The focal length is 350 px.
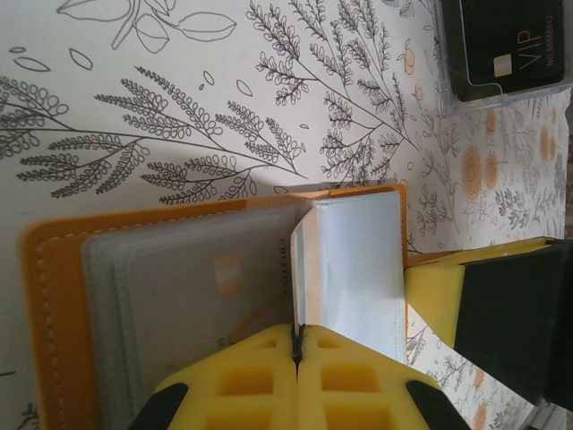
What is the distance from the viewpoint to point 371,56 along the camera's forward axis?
16.3cm

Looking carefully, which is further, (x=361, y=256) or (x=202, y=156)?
(x=361, y=256)

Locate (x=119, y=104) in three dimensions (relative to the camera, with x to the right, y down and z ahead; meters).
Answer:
(-0.044, -0.029, 0.089)

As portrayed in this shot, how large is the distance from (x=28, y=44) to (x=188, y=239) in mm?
56

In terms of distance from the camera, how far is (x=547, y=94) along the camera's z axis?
200 mm

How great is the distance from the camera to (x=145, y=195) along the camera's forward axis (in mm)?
95

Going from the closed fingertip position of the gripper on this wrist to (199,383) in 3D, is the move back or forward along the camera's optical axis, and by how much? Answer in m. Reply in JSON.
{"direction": "back", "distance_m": 0.031}

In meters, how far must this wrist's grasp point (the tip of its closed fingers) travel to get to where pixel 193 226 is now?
0.042

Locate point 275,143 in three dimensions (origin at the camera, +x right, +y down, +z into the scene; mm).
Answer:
(-5, -26, 125)

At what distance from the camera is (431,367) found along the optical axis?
0.713 feet

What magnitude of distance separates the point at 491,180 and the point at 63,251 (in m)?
0.295

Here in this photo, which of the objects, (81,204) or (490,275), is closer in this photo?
(81,204)

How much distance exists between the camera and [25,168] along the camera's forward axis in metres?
0.077

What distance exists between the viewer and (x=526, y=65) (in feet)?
0.632

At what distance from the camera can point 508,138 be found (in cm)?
30.7

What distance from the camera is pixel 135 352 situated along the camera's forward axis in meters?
0.085

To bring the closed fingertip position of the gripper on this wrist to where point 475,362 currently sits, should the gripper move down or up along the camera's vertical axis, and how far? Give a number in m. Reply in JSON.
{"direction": "down", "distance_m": 0.024}

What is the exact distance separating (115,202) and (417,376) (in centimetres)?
8.1

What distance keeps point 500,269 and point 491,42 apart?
138mm

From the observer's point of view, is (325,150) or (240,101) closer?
(240,101)

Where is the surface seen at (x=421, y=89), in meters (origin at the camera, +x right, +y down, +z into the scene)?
(0.074, -0.071, 0.196)

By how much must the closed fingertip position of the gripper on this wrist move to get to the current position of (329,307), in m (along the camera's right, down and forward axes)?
(0.014, 0.002, 0.044)

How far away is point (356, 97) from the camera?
0.513 ft

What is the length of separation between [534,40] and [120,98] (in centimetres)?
21.1

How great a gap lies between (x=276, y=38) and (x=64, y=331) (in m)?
0.111

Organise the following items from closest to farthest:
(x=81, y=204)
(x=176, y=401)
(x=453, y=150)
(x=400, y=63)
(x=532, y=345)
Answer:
(x=176, y=401), (x=81, y=204), (x=532, y=345), (x=400, y=63), (x=453, y=150)

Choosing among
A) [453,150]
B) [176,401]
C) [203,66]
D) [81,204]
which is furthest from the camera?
[453,150]
